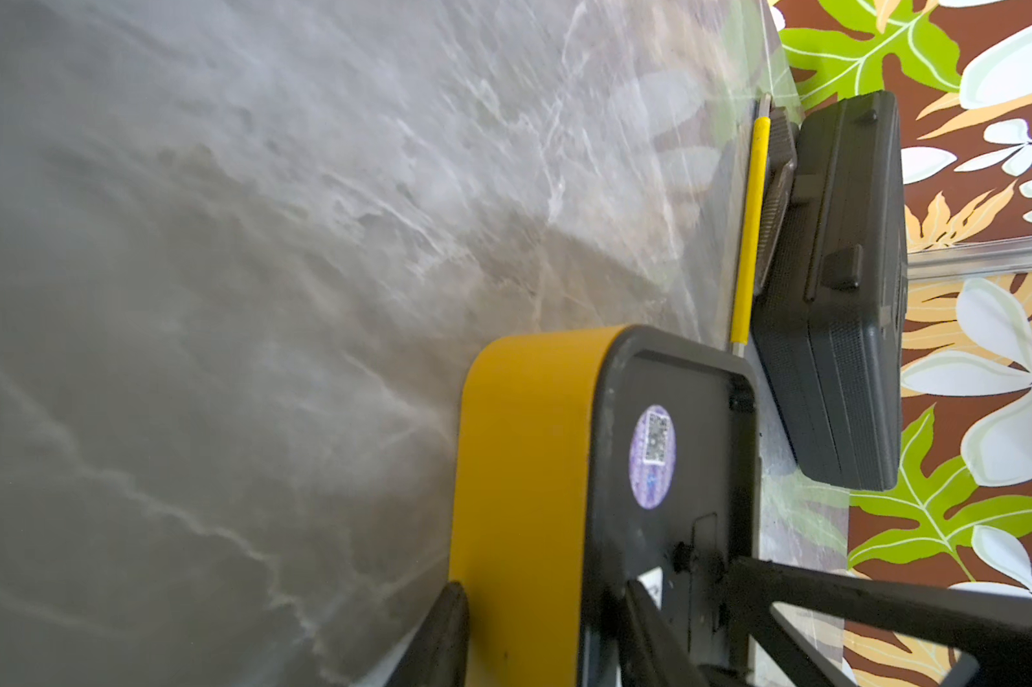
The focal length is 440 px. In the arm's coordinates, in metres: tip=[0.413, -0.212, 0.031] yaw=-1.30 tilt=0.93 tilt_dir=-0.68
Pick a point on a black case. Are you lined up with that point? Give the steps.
Black case: pixel (829, 307)
Where the gripper would land if it went straight down: (540, 610)
Error right in the image ≈ 0.215 m
Error up in the image ≈ 0.083 m
Image right, in the arm's axes = (cos(yaw), sin(yaw)) = (cos(-1.30), sin(-1.30)) = (0.267, -0.964)
Image up, in the arm's axes = (-sin(yaw), cos(yaw)) = (0.964, 0.267)
Move = error right · image right + error up · image up = 0.215 · (0.267, -0.964) + 0.083 · (0.964, 0.267) = (0.137, -0.185) m
New position = tip + move = (0.413, -0.212) + (0.137, -0.185) = (0.550, -0.397) m
Length of the move = √(0.137² + (-0.185)²) = 0.230 m
Lined up (within 0.02 m)? 0.230 ≥ 0.02, so no
